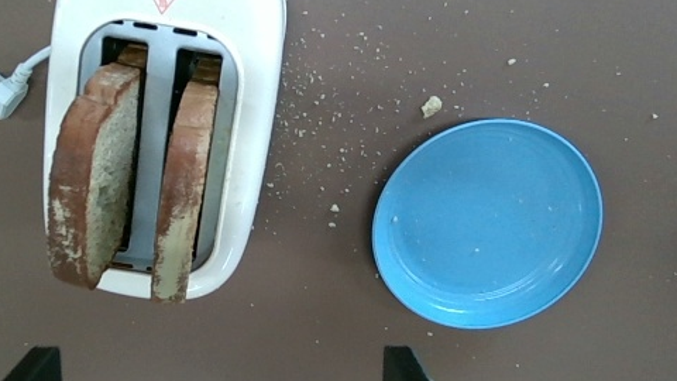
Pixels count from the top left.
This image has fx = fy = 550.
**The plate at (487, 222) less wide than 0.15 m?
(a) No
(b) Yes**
(a)

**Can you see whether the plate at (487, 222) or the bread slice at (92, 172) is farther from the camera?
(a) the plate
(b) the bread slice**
(a)

